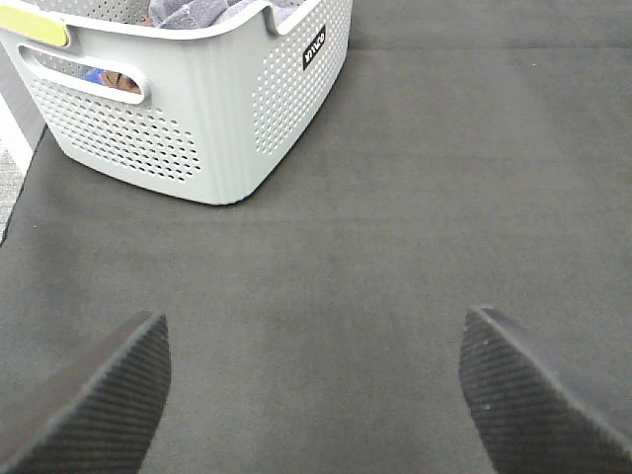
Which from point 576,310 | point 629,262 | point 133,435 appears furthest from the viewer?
point 629,262

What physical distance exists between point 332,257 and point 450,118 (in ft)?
0.84

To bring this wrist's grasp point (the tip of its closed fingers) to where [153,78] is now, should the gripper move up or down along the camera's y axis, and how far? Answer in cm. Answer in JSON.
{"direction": "up", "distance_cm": 13.5}

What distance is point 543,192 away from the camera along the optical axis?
0.51 meters

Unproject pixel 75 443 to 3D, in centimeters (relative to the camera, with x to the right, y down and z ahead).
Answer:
(-3.7, 3.5, 7.5)

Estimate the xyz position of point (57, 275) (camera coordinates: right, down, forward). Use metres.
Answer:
(-0.224, 0.052, 0.431)

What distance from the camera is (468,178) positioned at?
520 mm

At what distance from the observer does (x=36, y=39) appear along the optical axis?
36.8 cm

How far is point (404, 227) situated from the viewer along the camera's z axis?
0.47 metres

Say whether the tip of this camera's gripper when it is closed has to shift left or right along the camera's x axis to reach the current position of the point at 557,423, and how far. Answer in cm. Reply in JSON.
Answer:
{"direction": "right", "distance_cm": 3.9}

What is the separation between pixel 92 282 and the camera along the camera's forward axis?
1.397ft

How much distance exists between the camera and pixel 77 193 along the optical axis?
0.50 metres

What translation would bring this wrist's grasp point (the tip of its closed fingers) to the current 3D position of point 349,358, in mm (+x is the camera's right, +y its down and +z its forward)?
(27, 80, 261)

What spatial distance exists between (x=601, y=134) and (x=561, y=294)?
25.0 cm

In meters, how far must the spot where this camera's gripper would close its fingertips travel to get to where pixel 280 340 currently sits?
0.28

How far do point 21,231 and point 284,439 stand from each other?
315 mm

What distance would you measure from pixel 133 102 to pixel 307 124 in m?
0.23

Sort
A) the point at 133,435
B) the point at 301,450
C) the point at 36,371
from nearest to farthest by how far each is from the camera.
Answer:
the point at 133,435
the point at 301,450
the point at 36,371

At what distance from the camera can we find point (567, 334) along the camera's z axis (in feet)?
1.31

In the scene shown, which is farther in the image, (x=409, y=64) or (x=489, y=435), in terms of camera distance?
(x=409, y=64)

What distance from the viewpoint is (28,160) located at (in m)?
0.57

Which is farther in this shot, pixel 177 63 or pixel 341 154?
pixel 341 154

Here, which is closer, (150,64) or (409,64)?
(150,64)

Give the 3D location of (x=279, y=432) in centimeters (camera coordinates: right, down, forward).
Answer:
(-2.4, 15.2, 34.5)

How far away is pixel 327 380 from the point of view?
370mm

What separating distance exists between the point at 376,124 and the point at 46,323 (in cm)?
39.3

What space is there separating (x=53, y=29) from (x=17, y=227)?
0.21 m
